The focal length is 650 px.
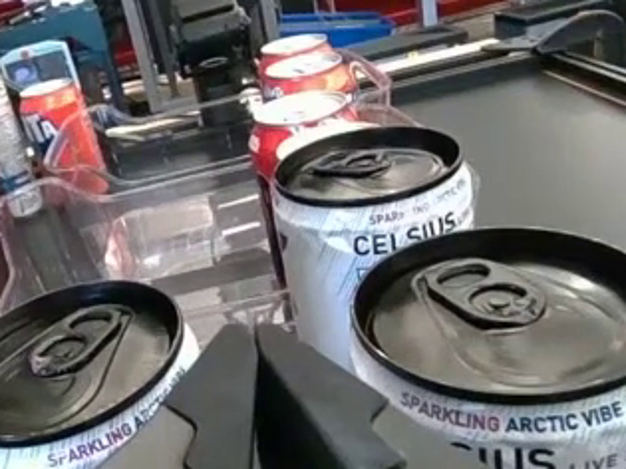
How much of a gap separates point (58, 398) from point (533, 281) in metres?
0.095

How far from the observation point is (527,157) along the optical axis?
1.936 feet

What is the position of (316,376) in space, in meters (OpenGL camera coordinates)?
(0.000, -0.018, -0.085)

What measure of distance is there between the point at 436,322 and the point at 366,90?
0.372m

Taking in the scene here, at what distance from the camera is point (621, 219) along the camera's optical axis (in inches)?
18.77

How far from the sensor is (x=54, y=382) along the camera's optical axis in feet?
0.402

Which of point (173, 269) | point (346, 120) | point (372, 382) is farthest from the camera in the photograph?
point (173, 269)

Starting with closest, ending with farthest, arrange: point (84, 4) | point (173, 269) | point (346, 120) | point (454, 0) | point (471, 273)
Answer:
point (471, 273)
point (346, 120)
point (173, 269)
point (84, 4)
point (454, 0)

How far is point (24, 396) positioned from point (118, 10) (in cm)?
354.7

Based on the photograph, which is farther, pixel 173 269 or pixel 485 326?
pixel 173 269

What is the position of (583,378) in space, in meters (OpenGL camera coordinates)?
(0.041, -0.023, -0.110)

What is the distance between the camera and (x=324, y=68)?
446mm

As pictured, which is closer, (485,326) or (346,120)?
(485,326)

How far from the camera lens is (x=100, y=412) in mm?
111

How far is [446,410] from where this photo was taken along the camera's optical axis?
0.355 feet

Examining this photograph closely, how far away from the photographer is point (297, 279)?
19.3cm

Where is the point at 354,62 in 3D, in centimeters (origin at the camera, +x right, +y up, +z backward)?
(2.9, 12.9, -49.4)

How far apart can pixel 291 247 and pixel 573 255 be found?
0.075 metres

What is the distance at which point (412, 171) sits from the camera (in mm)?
188

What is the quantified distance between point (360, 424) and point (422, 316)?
59mm

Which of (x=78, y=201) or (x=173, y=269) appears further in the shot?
(x=173, y=269)

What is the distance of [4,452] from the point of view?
108mm

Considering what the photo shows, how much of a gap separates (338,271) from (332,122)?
186 mm
